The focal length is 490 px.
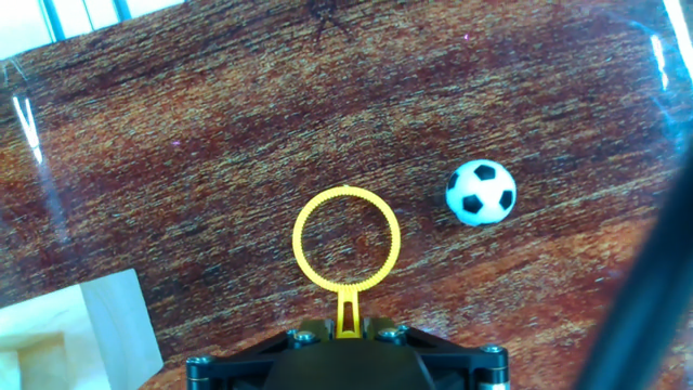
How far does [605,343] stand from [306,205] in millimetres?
181

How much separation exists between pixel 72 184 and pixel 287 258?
12.5cm

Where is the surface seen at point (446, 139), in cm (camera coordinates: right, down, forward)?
(5.3, -3.5, 27.1)

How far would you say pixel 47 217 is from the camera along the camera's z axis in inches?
10.62

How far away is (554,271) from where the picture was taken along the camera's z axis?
271 millimetres

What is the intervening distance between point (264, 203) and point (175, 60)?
9.2cm

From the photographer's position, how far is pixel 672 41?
0.888ft

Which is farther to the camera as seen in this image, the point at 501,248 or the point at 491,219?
the point at 501,248

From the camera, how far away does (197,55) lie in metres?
0.27

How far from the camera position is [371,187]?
27.1 centimetres

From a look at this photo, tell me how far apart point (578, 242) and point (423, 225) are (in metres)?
0.09

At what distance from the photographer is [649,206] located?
0.890ft

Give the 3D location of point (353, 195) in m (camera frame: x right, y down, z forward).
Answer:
(0.001, -0.004, 0.271)

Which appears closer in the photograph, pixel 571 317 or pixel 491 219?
pixel 491 219

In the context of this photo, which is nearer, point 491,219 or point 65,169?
point 491,219

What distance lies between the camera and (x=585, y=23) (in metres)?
0.27

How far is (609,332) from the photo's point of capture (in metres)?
0.27

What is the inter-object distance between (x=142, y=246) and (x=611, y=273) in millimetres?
259

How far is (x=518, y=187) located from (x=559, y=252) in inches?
1.67

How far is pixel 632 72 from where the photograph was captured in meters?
0.27

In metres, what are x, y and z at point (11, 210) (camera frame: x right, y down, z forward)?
(-0.187, 0.005, 0.269)
